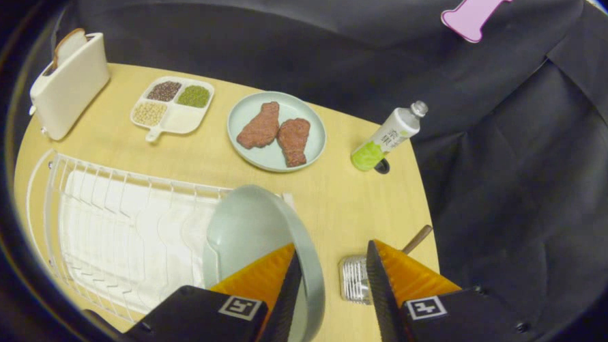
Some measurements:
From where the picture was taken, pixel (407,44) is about 0.44 meters away.
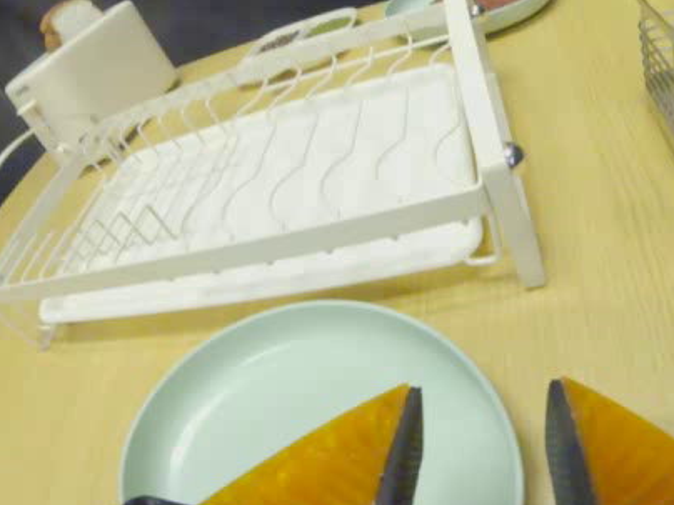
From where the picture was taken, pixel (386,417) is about 0.13 meters away.
